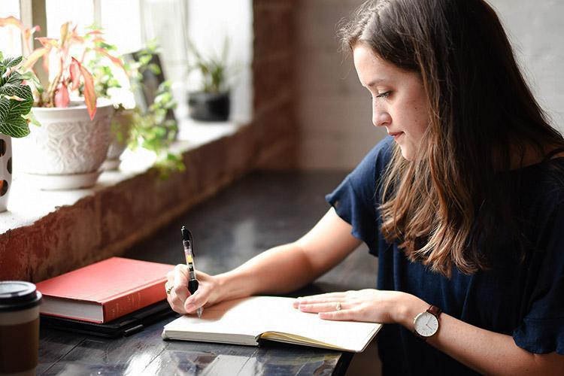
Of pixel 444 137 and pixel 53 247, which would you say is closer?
pixel 444 137

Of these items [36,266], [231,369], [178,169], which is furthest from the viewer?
[178,169]

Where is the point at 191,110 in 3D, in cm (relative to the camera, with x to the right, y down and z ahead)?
(-35, -30, 290)

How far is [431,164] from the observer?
136 cm

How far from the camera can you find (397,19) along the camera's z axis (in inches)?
53.2

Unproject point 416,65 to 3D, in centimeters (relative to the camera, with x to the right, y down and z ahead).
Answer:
(24, -22, 133)

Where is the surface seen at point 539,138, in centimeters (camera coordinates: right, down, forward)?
(49, -9, 140)

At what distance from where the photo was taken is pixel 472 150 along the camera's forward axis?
1341 millimetres

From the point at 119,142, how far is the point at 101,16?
1.58 feet

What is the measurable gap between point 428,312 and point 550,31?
1983 mm

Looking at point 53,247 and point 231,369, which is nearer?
point 231,369

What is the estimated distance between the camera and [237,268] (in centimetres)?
155

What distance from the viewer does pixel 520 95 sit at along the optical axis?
139 cm

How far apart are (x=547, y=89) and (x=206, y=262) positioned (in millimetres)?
1824

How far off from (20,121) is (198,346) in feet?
1.71

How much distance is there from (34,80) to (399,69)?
727mm

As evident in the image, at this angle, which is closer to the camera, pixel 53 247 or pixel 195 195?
pixel 53 247

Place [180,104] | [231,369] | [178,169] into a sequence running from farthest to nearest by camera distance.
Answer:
[180,104] → [178,169] → [231,369]

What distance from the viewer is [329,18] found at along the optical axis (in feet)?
11.6

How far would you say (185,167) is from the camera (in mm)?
2404

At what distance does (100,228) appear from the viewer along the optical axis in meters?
1.81

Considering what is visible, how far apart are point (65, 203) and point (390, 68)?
78 centimetres

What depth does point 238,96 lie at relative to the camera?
3.09 m
